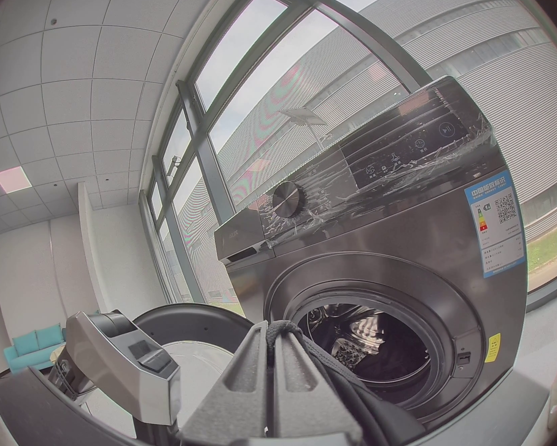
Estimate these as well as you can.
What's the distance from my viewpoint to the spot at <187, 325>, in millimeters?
318 millimeters.

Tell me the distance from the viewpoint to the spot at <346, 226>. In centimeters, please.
23.5 centimeters.

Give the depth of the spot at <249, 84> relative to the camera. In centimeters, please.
116.7 centimeters.

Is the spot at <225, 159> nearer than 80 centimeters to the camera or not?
No.

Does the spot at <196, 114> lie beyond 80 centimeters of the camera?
Yes.

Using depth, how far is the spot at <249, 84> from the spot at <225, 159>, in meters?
0.666 meters.

